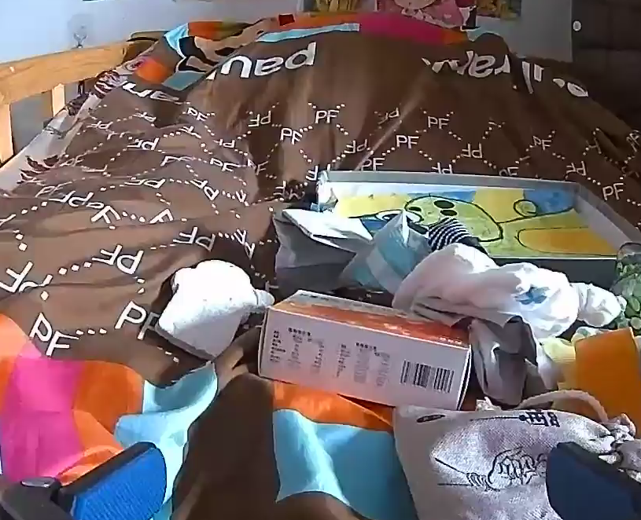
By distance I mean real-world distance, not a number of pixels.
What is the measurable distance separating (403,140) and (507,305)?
0.54m

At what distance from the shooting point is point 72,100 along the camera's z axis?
913mm

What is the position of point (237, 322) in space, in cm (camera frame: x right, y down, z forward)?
(-6.0, 4.5, 42.5)

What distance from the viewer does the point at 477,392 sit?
0.36 meters

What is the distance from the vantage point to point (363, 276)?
0.46m

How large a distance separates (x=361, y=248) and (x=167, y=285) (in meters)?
0.15

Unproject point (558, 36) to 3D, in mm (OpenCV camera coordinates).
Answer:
(596, -582, 1339)

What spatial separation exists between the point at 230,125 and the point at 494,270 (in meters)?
0.59

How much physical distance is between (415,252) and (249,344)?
0.15 meters

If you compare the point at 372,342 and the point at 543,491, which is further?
the point at 372,342

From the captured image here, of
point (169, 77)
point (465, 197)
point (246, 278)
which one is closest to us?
point (246, 278)

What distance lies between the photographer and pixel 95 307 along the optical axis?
37.6 centimetres

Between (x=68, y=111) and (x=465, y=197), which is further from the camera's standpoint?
(x=68, y=111)

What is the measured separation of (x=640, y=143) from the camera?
2.485ft

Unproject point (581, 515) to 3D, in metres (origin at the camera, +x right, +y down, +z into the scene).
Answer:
(0.053, 0.052, 0.103)

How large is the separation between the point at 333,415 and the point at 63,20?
4.621ft

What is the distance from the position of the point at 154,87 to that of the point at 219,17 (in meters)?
0.43

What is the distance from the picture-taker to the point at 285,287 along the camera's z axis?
0.48 meters

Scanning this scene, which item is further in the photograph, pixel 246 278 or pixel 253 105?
pixel 253 105

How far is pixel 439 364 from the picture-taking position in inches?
13.50

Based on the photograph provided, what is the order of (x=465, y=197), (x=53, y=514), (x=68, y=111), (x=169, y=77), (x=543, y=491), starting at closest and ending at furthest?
(x=53, y=514) → (x=543, y=491) → (x=465, y=197) → (x=68, y=111) → (x=169, y=77)

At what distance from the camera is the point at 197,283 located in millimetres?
436

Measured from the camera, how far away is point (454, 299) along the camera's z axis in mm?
373
